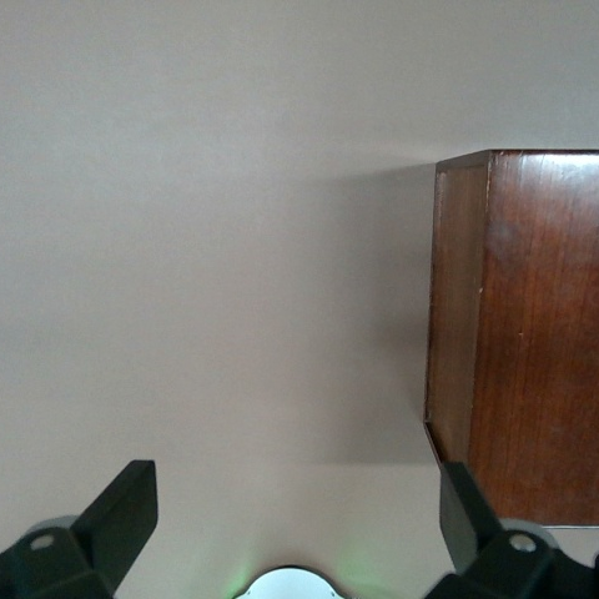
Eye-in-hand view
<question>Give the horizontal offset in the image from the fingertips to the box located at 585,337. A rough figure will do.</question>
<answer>From here, 23 cm right.</answer>
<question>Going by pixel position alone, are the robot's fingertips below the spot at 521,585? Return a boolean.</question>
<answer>False.</answer>
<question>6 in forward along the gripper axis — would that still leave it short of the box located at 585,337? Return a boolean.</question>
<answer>true</answer>
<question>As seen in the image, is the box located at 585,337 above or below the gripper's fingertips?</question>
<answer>In the image, the box located at 585,337 is above the gripper's fingertips.</answer>
